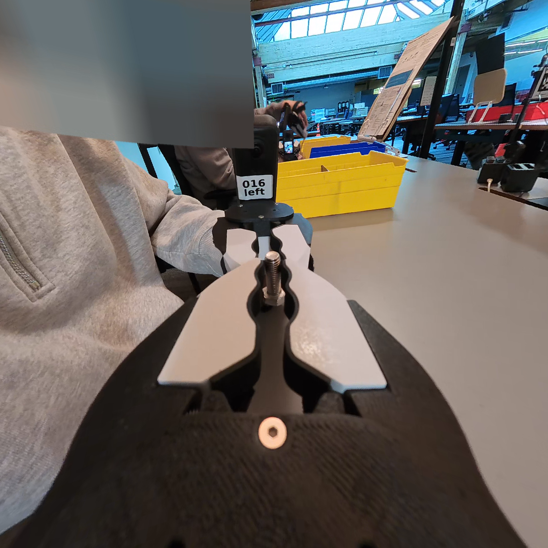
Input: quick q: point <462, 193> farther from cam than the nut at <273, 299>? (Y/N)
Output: Y
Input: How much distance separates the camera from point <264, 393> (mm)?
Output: Its depth is about 205mm.
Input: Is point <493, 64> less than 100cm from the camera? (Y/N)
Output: N
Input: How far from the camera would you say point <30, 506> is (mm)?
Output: It's about 133mm away.
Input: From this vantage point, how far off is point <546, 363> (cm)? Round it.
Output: That's 20cm.
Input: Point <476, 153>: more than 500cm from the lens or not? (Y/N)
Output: N
